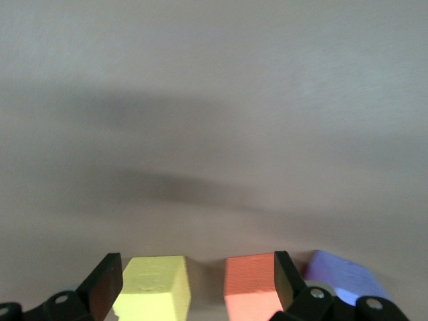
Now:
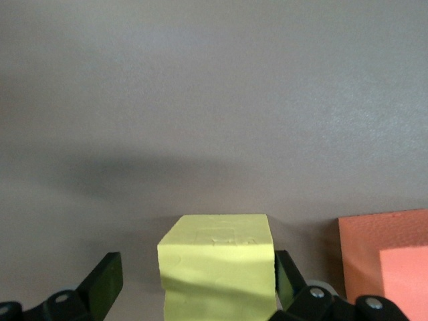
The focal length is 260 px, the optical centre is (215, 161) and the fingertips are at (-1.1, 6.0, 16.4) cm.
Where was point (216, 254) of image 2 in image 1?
[140, 299]
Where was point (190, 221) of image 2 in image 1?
[134, 266]
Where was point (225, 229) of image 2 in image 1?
[151, 275]
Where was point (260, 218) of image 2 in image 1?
[176, 262]
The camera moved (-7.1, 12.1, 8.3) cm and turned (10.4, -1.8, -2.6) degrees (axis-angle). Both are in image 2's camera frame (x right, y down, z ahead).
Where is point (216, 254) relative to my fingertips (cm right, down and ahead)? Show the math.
Same point in image 1: (140, 299)
Lens distortion: small
With the camera's turn undone = (140, 299) rotated by (-10.4, 1.8, 2.6) degrees = (132, 361)
Parallax in y = 361 - 254 = 107 px
Pixels from centre = 361 - 161 = 200 px
Depth = (focal length × move down - pixels from centre × move ahead) / parallax = (260 × 12.1 - 200 × 8.3) / 107 = (3146 - 1660) / 107 = 1486 / 107 = 13.9 cm
Right of the camera = (x - centre x) × depth / focal length = (216 - 215) × 13.9 / 260 = 0.1 cm
Down from the camera = (y - centre y) × depth / focal length = (254 - 161) × 13.9 / 260 = 5.0 cm
From the fingertips = (right, down, depth) - fingertips = (0.1, 5.0, 13.9) - (-1.1, 6.0, 16.4) = (1.2, -1.0, -2.5) cm
Between the fingers? maybe
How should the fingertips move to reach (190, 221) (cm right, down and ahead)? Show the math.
Same point in image 1: (134, 266)
Lens distortion: small
With the camera's turn undone = (134, 266) rotated by (-10.4, 1.8, 2.6) degrees = (129, 320)
Parallax in y = 320 - 221 = 99 px
Pixels from centre = 320 - 161 = 159 px
Depth = (focal length × move down - pixels from centre × move ahead) / parallax = (260 × 12.1 - 159 × 8.3) / 99 = (3146 - 1319.7) / 99 = 1826.3 / 99 = 18.4 cm
Right of the camera = (x - centre x) × depth / focal length = (190 - 215) × 18.4 / 260 = -1.8 cm
Down from the camera = (y - centre y) × depth / focal length = (221 - 161) × 18.4 / 260 = 4.2 cm
From the fingertips = (right, down, depth) - fingertips = (-1.8, 4.2, 18.4) - (-1.1, 6.0, 16.4) = (-0.7, -1.8, 2.0) cm
Between the fingers? no
